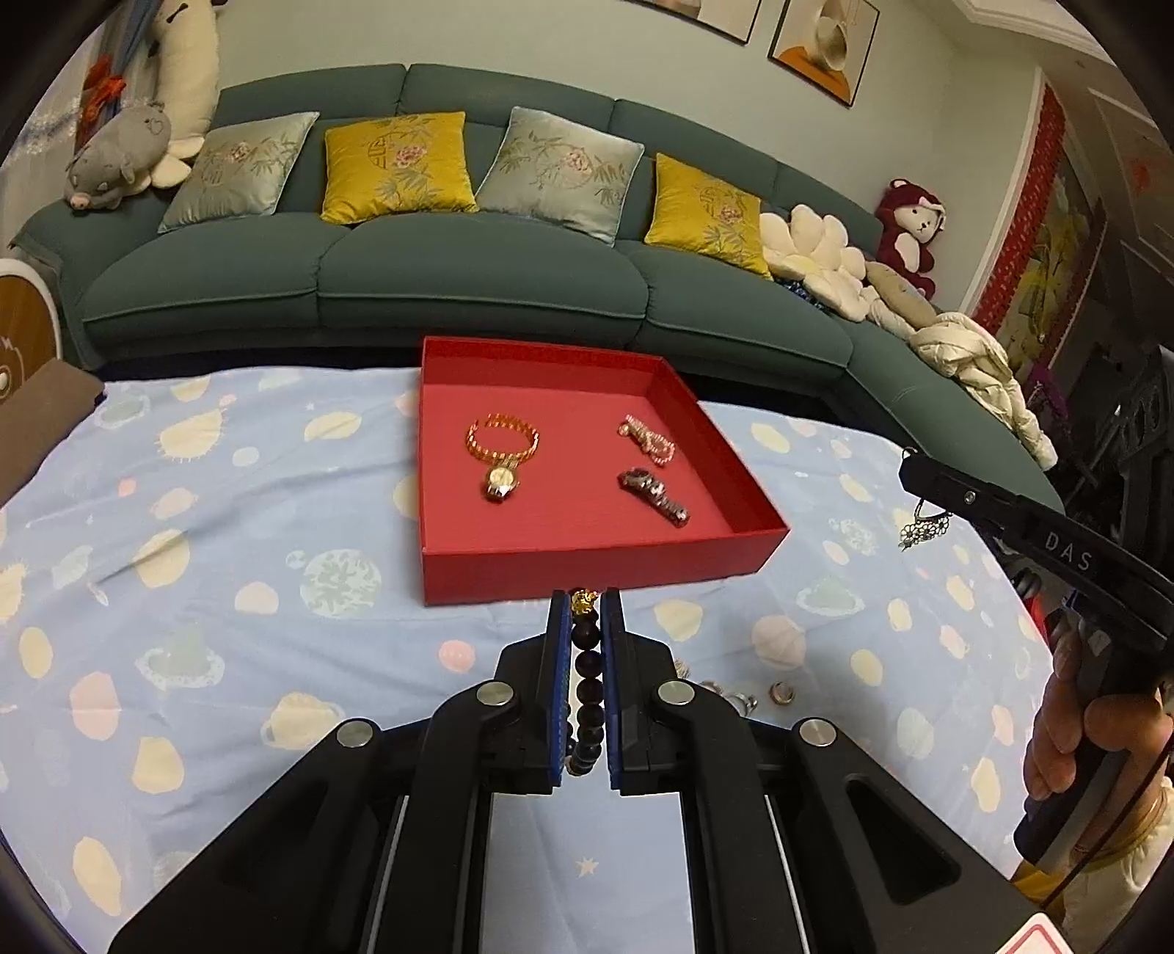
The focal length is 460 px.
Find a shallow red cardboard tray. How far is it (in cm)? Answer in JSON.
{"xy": [569, 528], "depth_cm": 31.4}
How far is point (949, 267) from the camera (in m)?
1.489
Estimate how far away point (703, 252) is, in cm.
118.3
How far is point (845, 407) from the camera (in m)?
1.180
